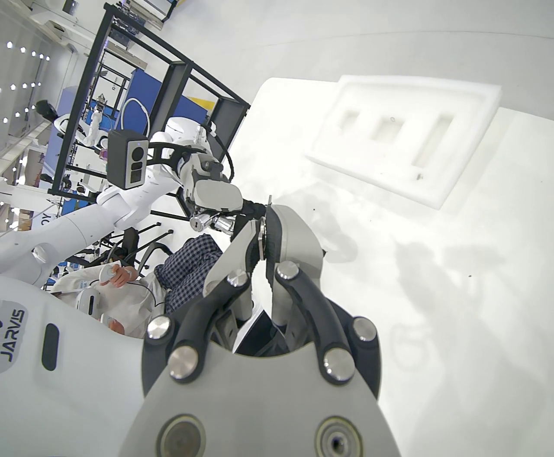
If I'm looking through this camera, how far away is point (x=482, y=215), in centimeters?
~29.5 cm
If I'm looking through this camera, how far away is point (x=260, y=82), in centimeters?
~175.4 cm
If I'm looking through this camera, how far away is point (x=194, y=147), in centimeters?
~33.7 cm
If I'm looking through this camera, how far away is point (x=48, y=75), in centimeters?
~395.7 cm
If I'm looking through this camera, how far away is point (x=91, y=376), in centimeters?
~27.0 cm
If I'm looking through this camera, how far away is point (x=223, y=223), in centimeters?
~24.6 cm
